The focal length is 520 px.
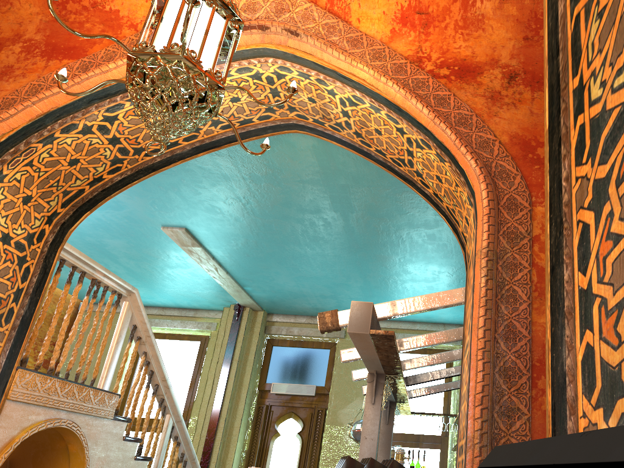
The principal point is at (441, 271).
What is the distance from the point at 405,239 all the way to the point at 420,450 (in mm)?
5045

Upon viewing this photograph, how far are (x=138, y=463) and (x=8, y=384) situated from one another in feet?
7.77

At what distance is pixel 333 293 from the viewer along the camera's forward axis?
9.72m

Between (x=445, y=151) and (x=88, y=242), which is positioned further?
(x=88, y=242)

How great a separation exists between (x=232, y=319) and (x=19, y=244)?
6685mm

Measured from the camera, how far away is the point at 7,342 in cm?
407

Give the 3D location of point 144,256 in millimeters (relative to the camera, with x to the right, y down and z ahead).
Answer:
(-4811, -236, 8531)

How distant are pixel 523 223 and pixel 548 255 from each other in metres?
2.38

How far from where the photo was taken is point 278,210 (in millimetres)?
6748

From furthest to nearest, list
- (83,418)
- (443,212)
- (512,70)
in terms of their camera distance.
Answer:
(83,418) > (443,212) > (512,70)

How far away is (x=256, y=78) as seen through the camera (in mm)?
4361

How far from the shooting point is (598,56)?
0.83m

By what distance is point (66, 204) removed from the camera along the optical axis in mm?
4449

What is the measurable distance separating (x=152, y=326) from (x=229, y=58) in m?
9.89

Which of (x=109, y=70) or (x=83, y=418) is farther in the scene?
(x=83, y=418)

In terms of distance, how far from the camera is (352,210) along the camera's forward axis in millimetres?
6636

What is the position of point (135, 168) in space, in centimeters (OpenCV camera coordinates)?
(-274, -93, 468)

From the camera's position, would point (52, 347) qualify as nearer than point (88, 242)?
No

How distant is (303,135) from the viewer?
5.22 meters

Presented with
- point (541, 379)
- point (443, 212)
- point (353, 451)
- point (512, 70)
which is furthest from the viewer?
point (353, 451)

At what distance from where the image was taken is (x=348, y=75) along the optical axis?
13.0ft

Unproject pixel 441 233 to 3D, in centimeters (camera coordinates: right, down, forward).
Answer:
(5, -51, 711)

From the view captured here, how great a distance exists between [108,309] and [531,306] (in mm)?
4613
